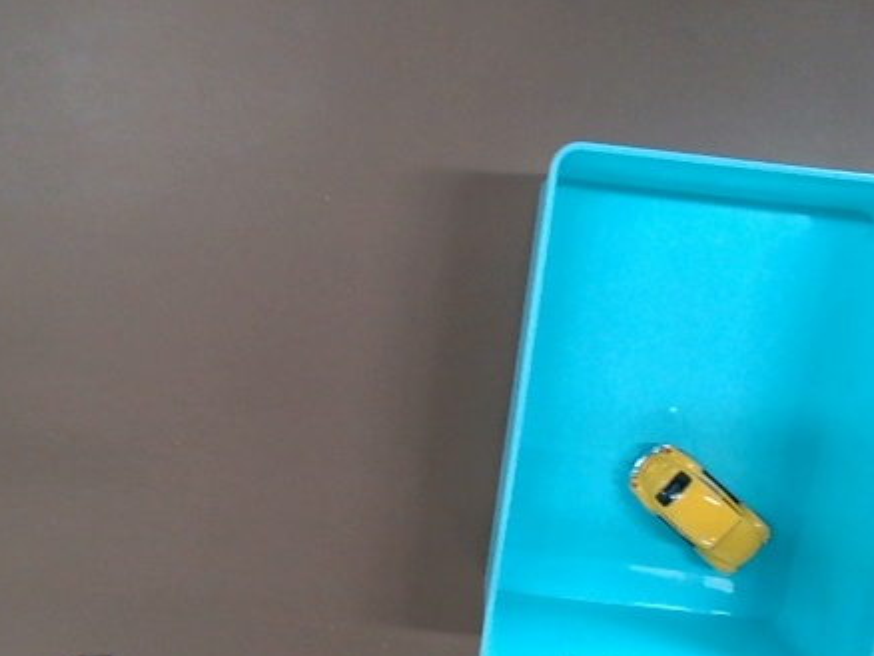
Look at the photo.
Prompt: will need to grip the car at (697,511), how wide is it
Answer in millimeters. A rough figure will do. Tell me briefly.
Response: I'd say 45 mm.

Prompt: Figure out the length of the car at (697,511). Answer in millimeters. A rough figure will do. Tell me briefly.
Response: Around 103 mm long.

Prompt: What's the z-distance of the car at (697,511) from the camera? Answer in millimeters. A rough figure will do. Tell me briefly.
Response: Looks like 521 mm.

